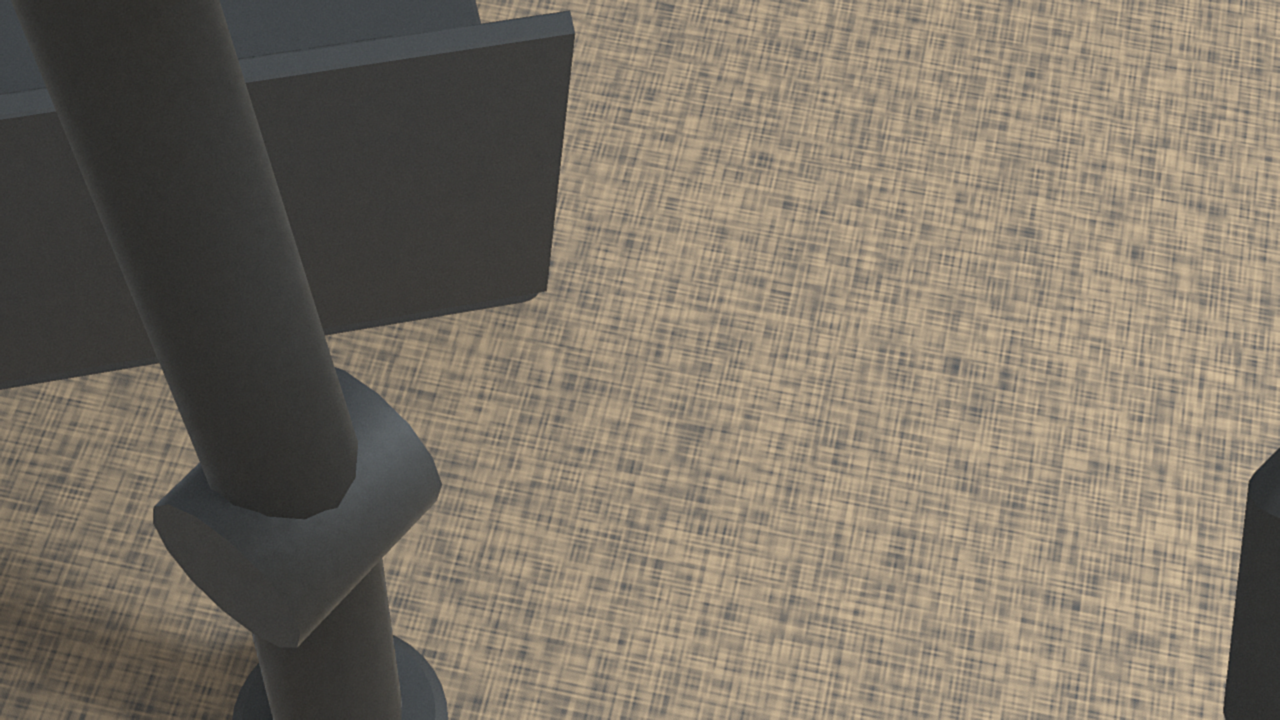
[request] Is it the point at (1275, 494) or the point at (723, 140) that's closer to the camera?
[reply] point at (1275, 494)
[request] From this vantage point, how far off is the point at (398, 717), in centimeters? Just the number.
[reply] 74.6
[request] Distance from camera to the point at (1222, 457) minus distance to the point at (431, 77): what is it, in centimeters? Just the number.
[reply] 16.4
[request] Which of the point at (566, 50) or the point at (8, 91) is the shorter distance from the camera?
[reply] point at (566, 50)
